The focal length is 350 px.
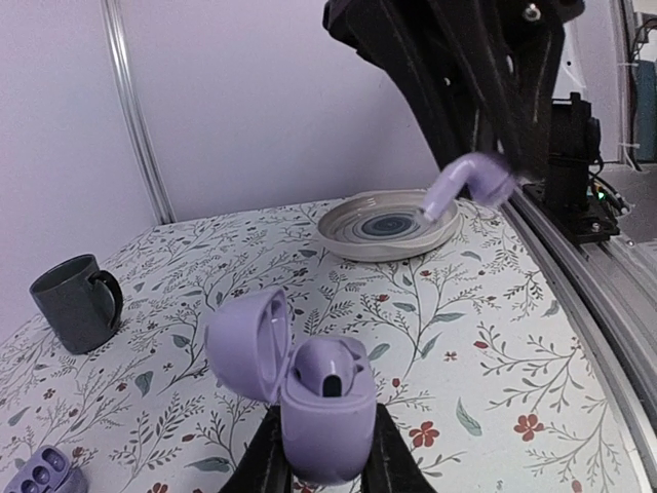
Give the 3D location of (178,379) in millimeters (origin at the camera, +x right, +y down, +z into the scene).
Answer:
(-125, 117, 264)

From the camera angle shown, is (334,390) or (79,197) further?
(79,197)

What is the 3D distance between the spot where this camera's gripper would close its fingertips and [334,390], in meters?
0.04

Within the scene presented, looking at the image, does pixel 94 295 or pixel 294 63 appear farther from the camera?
pixel 294 63

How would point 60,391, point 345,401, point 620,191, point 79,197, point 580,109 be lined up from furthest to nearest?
1. point 79,197
2. point 620,191
3. point 580,109
4. point 60,391
5. point 345,401

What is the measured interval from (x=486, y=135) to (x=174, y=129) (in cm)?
74.6

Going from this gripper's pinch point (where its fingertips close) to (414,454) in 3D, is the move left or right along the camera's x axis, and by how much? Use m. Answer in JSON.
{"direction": "right", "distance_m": 0.019}

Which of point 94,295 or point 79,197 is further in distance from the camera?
point 79,197

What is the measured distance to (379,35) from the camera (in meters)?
0.10

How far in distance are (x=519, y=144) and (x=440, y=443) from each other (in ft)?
0.56

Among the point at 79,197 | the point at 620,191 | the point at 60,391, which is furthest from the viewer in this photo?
the point at 79,197

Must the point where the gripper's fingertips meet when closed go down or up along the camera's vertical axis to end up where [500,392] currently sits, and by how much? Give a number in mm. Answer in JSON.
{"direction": "down", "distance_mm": 45}

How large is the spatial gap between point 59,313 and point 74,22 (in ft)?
2.03

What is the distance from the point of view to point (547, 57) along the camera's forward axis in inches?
3.42

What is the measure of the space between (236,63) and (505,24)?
62.5 centimetres

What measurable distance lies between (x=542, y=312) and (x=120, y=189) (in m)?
0.77

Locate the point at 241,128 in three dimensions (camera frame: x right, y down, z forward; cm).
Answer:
(-16.7, -22.5, 66.2)

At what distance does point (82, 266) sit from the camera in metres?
0.35

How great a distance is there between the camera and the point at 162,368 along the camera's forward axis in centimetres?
28.0

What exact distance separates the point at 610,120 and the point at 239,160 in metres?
0.76

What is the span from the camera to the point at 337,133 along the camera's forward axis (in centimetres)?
63.1

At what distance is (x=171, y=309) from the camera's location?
377 mm

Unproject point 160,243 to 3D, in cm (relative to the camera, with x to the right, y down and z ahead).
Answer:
(-31.4, 0.4, 61.6)

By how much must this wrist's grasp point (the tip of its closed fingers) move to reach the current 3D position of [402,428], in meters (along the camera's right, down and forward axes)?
(0.046, 0.061, 0.093)

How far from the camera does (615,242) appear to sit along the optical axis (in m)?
0.29

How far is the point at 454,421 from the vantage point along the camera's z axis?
182 millimetres

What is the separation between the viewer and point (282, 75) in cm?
60.0
